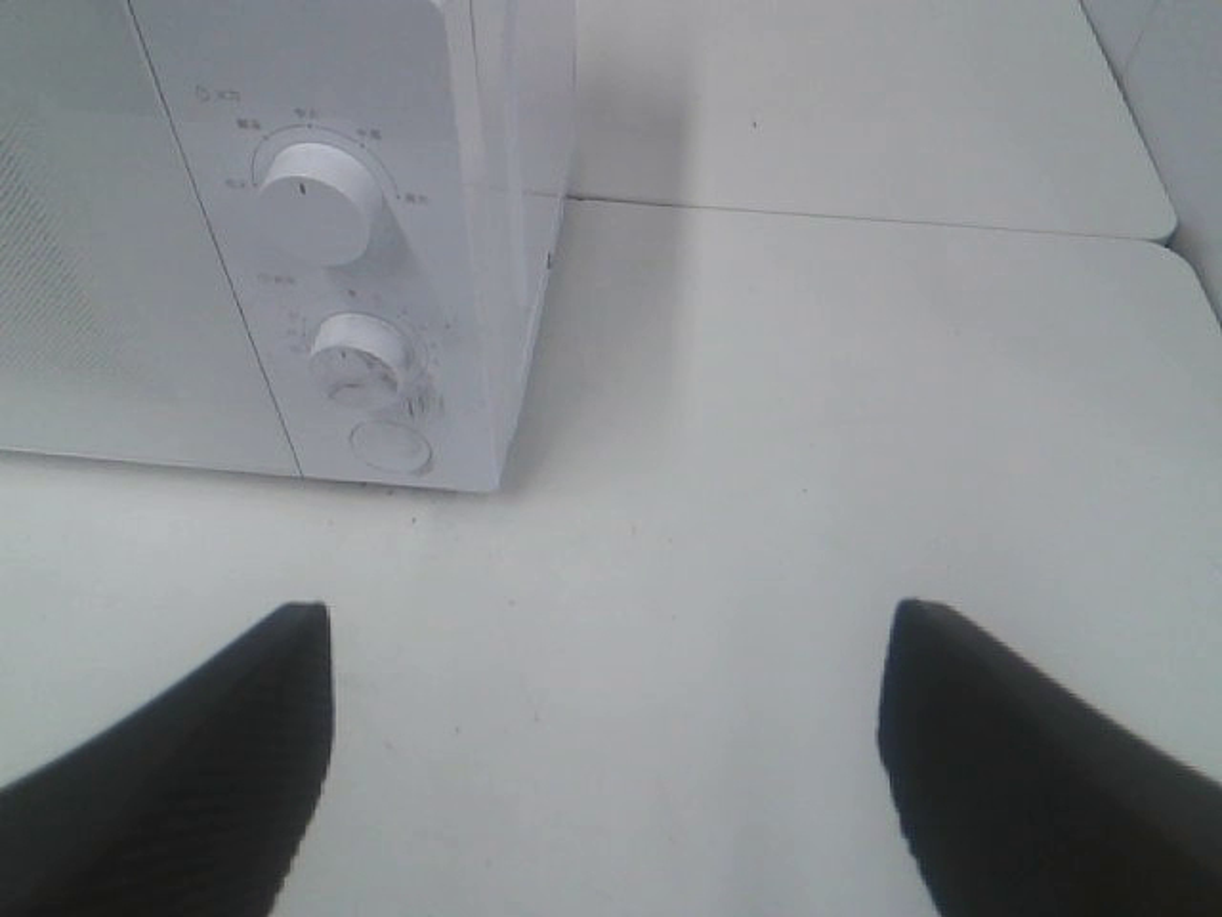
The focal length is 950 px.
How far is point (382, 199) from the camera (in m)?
0.32
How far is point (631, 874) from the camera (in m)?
0.35
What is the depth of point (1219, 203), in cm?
56.8
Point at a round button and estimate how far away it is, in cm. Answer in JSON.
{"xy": [319, 199], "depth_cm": 30.1}
